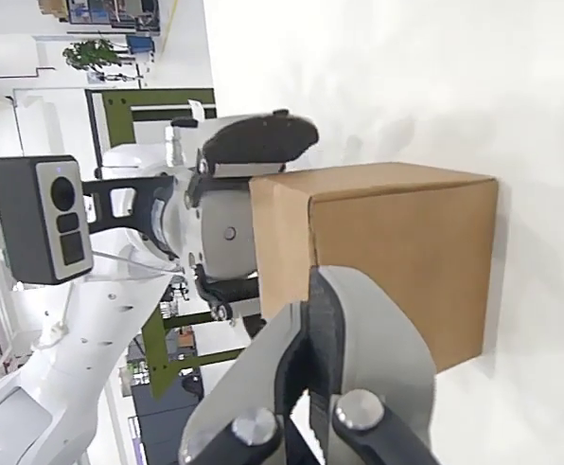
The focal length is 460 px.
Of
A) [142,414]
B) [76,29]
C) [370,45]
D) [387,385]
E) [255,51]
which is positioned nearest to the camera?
[387,385]

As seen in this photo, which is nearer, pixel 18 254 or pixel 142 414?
pixel 18 254

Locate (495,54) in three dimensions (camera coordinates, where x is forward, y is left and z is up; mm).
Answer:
(176, -83, 70)

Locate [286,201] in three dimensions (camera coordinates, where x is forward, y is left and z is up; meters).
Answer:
(0.175, -0.001, 0.012)

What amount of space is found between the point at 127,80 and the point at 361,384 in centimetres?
668.1

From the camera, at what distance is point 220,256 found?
0.917ft

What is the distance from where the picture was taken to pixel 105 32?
5804 mm

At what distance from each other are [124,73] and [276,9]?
20.981 feet

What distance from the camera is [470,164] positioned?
0.196 meters

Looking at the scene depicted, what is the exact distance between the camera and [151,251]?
1.142 ft

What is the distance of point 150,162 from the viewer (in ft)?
1.203

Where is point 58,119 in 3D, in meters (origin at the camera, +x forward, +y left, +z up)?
(6.826, 3.164, 1.582)

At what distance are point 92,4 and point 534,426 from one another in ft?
20.948

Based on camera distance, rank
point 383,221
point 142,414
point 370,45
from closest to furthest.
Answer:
point 383,221
point 370,45
point 142,414

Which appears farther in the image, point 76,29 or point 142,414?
point 76,29

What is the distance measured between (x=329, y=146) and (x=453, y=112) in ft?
0.464

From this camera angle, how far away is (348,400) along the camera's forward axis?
0.262 feet

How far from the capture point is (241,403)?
9.1 cm

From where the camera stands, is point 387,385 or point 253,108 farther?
point 253,108

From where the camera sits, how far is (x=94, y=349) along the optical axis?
42.0cm

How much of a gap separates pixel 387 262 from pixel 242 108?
42.4 cm

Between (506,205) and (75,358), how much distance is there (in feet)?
1.299

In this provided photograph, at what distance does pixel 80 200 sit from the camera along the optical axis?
260 mm
